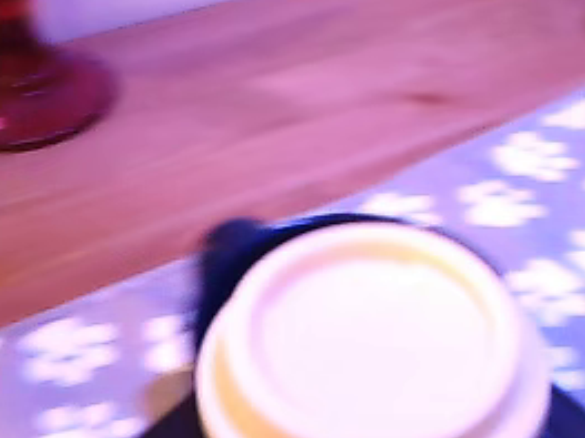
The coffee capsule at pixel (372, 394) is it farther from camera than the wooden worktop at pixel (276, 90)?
nope

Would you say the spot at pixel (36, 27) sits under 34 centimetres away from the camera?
nope

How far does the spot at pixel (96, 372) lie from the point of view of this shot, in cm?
36.5 centimetres

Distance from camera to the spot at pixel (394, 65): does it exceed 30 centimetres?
yep

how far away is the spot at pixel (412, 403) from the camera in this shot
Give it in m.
0.097 metres

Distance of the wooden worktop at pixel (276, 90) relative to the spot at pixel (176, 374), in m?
0.200 metres

